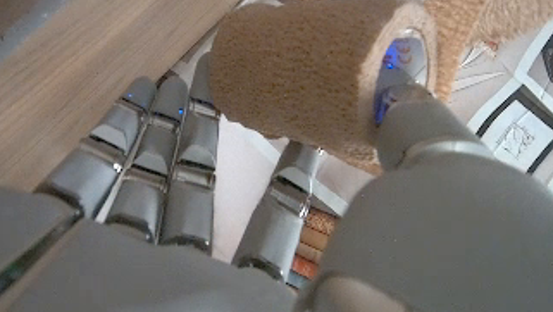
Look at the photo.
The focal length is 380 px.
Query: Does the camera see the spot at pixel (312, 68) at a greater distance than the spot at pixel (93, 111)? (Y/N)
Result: N
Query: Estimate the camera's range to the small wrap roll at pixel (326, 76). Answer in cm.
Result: 11.2 cm
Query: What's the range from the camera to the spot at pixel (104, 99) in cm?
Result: 39.0 cm
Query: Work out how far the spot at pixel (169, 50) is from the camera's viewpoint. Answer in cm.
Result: 44.3 cm
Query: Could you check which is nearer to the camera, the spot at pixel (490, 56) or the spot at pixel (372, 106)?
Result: the spot at pixel (372, 106)
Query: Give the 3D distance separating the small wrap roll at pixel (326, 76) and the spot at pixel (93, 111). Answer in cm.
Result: 35.2 cm
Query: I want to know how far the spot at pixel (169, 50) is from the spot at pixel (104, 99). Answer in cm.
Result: 9.8 cm
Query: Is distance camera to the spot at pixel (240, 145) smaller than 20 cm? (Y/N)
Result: N
